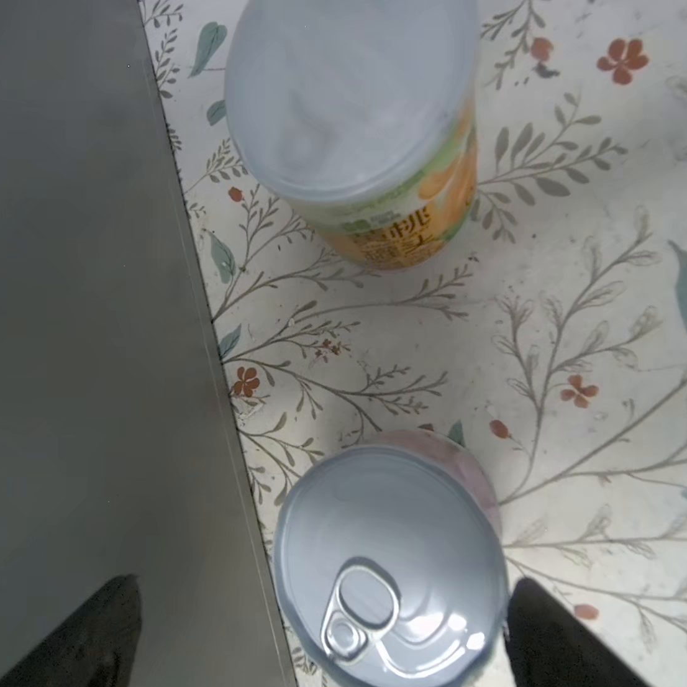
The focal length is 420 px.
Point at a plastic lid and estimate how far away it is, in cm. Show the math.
Position in the image: (346, 76)
Endpoints: (225, 101), (463, 101)
Span in pixels = 463 - 225 = 238 px
True span ≈ 7.1 cm
Distance = focal length × true span / span in pixels = 420 × 7.1 / 238 = 12.5 cm
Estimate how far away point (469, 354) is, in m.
0.18
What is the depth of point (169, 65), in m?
0.25
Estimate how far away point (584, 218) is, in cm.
16.9
